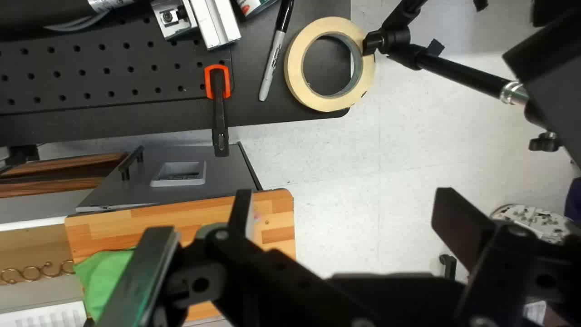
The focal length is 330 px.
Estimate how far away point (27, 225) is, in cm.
56.0
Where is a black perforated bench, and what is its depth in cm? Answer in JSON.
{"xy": [136, 113], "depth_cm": 54.1}
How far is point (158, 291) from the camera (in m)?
0.088
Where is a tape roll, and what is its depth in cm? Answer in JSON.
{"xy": [297, 68], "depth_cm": 54.8}
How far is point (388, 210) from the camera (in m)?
1.310
